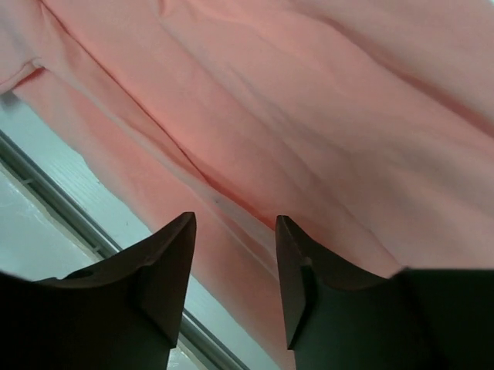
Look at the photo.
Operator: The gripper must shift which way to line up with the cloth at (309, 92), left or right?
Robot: For the cloth at (309, 92), it's right.
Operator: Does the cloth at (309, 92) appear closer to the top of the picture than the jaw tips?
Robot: Yes.
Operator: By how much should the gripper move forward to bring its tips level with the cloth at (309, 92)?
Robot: Something like 5.7 centimetres.
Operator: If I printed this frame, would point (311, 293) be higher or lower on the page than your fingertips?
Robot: In the frame, point (311, 293) appears lower than the fingertips.
